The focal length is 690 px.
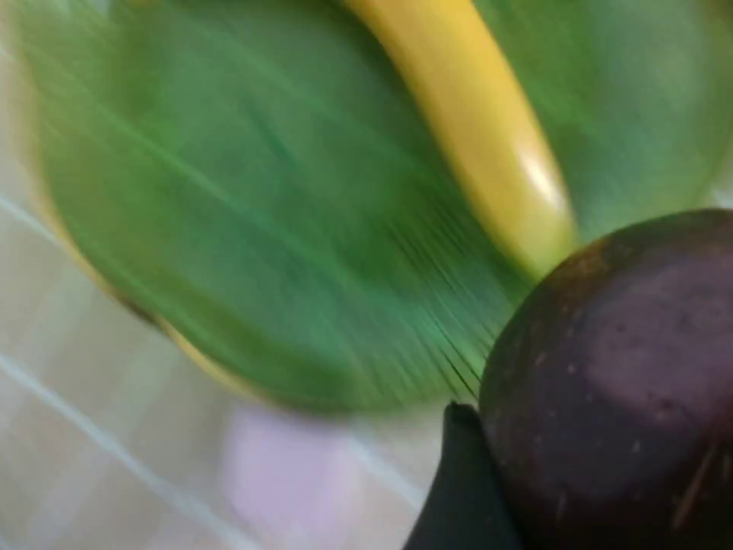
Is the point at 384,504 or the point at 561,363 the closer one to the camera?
the point at 561,363

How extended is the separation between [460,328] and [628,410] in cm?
15.1

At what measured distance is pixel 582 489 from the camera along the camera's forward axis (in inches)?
3.28

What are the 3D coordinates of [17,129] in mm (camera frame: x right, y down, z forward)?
(-144, -60, 292)

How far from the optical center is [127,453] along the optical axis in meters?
0.262

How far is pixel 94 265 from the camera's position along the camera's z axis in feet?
0.803

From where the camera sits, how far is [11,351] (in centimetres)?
27.6

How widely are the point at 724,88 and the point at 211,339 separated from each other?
194 mm

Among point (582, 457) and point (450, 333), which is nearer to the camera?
point (582, 457)

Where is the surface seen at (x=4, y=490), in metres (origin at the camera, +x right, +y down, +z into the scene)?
(-0.136, 0.081, 0.265)

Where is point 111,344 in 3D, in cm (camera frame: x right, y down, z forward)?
(-9.9, 2.7, 27.1)

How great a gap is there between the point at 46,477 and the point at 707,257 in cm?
25.4

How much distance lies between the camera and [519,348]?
99mm

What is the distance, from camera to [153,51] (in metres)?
0.262

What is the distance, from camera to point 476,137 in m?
0.218

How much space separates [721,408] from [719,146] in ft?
0.577

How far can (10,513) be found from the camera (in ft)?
0.860

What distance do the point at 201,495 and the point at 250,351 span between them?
0.061 metres

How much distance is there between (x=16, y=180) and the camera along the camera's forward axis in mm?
288

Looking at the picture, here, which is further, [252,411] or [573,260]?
[252,411]

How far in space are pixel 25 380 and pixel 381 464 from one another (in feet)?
0.465
